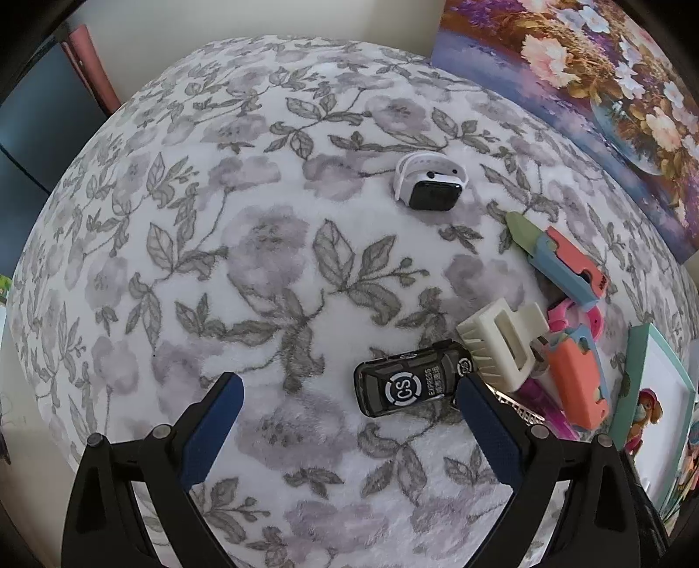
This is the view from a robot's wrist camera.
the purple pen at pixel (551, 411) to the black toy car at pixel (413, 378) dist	11 centimeters
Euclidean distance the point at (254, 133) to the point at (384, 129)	12 centimeters
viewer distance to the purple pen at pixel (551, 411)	13 centimeters
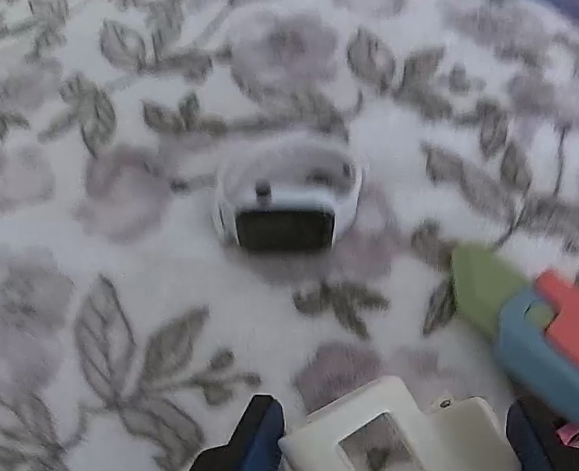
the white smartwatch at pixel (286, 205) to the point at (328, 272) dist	4 centimeters
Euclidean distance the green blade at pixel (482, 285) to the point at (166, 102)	18 centimeters
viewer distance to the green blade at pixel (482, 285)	17 centimeters
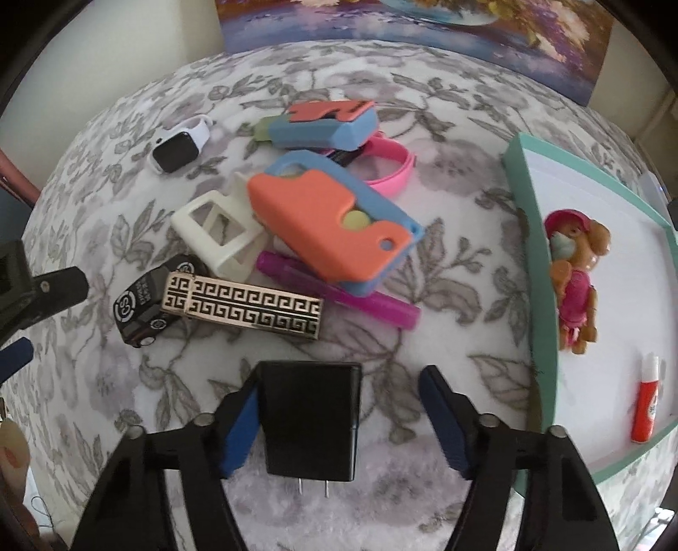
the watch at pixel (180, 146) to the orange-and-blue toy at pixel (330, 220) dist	17 centimeters
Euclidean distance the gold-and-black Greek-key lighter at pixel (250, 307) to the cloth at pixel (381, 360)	7 centimeters
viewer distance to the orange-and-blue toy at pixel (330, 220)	9 centimeters
